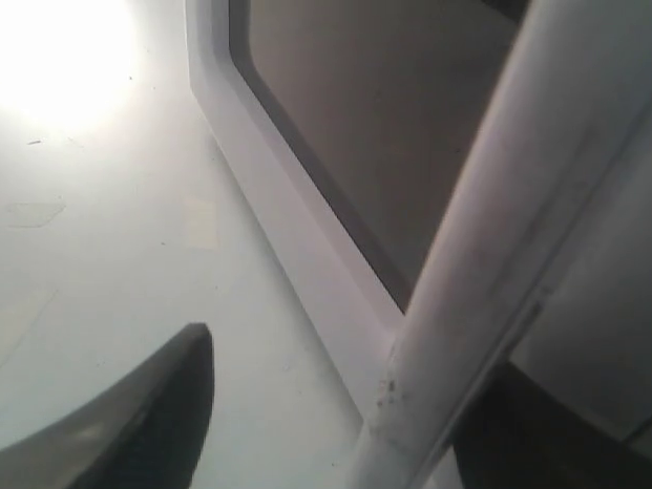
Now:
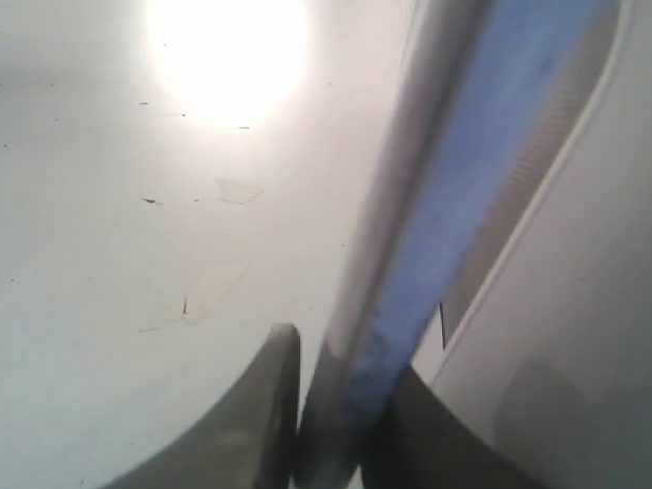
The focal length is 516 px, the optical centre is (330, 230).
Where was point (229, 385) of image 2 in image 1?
[34, 434]
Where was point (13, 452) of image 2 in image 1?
out of view
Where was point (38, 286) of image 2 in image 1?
out of view
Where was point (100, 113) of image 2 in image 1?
out of view
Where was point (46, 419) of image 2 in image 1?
out of view
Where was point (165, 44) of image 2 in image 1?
out of view
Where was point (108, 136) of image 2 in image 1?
out of view
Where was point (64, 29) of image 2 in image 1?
out of view
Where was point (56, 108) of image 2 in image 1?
out of view
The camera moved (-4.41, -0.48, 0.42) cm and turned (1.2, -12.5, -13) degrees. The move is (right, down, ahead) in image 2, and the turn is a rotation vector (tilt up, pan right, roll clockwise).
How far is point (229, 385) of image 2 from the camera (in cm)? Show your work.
Same point in image 1: (34, 434)
Lens distortion: small
Corrected for the turn = (34, 434) rotated by (-1.2, 12.5, 13) degrees = (132, 372)
Disparity in x = 132 - 229 = -97 px
Pixels from centre = 132 - 330 = -198 px
Depth = (focal length * move right - pixels from centre * move ahead) / disparity = (516 * (-4.41) - (-198) * 0.42) / (-97) = (-2275.56 - (-83.16)) / (-97) = -2192.4 / (-97) = 22.6 cm
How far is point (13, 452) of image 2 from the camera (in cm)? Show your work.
Same point in image 1: out of view, so can't triangulate
Depth by eye ≈ 20.3 cm
